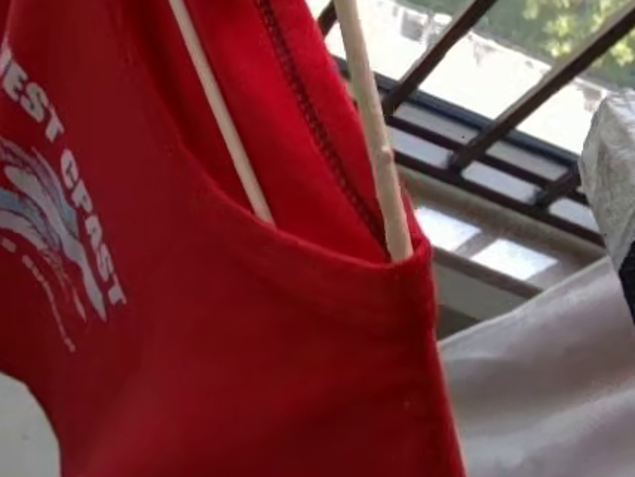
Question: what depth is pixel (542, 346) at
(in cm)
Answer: 75.7 centimetres

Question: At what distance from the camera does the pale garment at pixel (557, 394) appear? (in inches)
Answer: 29.1 inches

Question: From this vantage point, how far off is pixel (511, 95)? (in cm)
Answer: 122.4 centimetres

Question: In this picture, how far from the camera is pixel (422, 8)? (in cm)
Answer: 112.4 centimetres

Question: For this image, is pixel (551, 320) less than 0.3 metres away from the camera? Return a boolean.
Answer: False

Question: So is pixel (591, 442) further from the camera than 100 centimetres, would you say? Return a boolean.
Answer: False

